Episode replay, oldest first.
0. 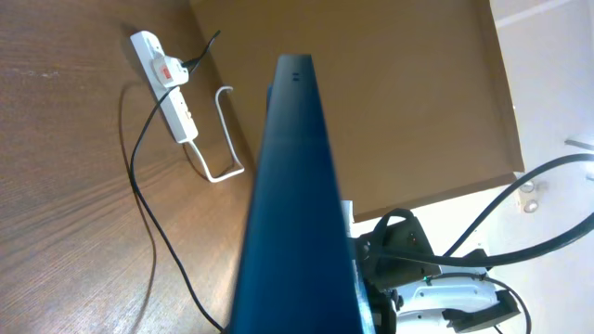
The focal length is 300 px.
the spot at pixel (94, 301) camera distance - 30.4 centimeters.
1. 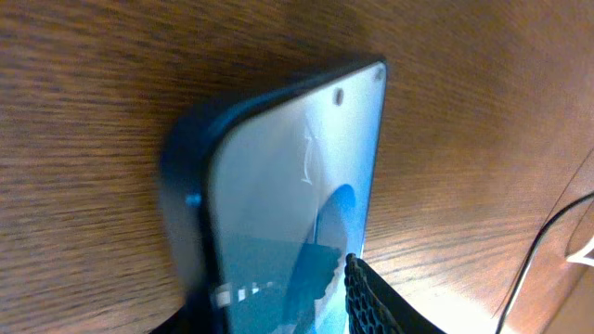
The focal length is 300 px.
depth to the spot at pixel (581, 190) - 31.4 centimeters.
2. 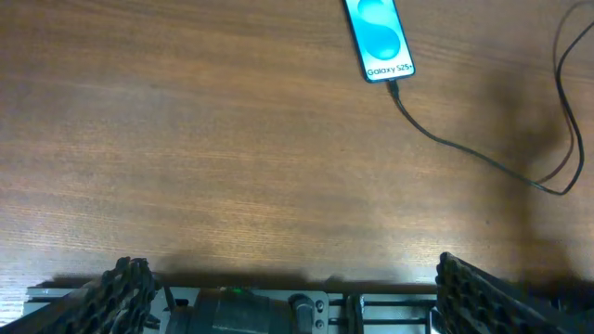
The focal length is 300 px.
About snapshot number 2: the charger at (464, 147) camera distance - 42.3 centimeters.
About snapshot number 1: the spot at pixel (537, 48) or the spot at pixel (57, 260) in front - The spot at pixel (57, 260).
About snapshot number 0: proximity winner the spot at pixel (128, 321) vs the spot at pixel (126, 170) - The spot at pixel (128, 321).
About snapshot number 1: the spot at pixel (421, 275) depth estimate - 17.8 centimeters.
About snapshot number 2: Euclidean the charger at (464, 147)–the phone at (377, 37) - 19.8 centimeters.
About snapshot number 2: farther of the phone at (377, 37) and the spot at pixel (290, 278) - The phone at (377, 37).
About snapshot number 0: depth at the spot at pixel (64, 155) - 32.4 centimeters.
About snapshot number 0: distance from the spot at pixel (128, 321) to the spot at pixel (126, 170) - 19.1 centimeters.
